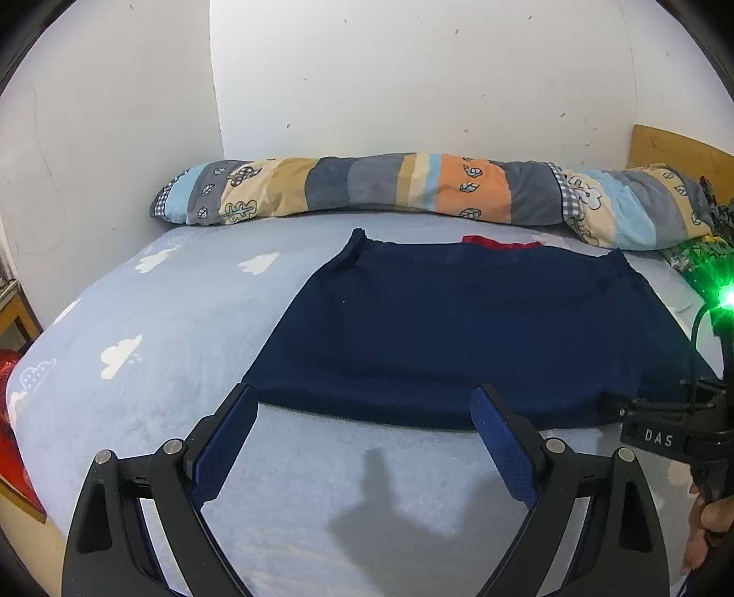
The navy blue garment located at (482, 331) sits 27.0 centimeters from the camera.
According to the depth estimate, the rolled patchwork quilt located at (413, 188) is 56.9 centimeters from the camera.
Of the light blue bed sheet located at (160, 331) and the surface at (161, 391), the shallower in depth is the surface at (161, 391).
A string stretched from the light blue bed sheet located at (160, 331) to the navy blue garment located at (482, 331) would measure 43.6 centimeters.
